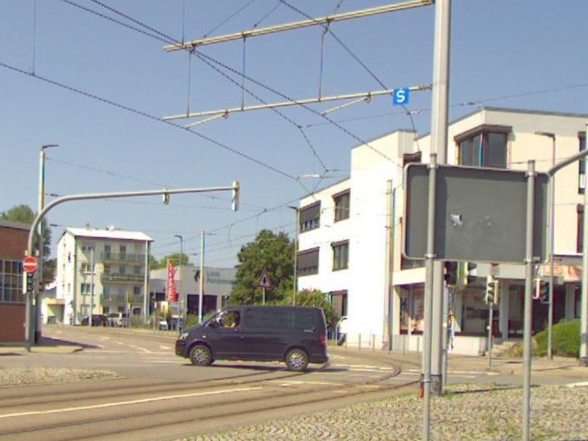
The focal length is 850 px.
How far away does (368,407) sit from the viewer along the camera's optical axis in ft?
40.6

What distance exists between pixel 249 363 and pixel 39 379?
9.70m

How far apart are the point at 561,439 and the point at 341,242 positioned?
52.6 m

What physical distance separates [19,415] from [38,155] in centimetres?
3284

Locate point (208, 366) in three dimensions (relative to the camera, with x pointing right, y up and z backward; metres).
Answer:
(-2.40, -3.90, -23.31)

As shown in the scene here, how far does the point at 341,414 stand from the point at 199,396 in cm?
463

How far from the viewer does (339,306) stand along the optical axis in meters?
61.2

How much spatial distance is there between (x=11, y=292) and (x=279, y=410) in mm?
30080

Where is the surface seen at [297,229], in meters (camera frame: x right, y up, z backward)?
(0.16, -0.74, -70.85)

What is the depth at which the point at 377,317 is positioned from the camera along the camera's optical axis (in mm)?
49904

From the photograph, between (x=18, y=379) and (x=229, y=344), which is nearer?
(x=18, y=379)

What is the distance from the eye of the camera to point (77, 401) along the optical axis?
1320 cm

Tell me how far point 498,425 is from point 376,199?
40.8 m

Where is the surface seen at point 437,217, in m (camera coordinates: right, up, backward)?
(1.31, 0.01, -8.30)

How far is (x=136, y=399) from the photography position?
46.6 feet

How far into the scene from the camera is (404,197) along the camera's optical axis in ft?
26.7

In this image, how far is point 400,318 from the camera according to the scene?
4916 centimetres

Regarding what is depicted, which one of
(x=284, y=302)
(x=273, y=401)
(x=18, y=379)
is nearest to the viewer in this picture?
(x=273, y=401)

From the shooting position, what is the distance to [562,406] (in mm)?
12839

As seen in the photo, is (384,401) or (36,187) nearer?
(384,401)

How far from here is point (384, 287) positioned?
4897 cm

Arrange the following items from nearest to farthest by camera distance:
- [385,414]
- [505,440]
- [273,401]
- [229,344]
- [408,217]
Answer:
[408,217]
[505,440]
[385,414]
[273,401]
[229,344]

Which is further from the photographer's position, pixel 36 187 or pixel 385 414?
pixel 36 187
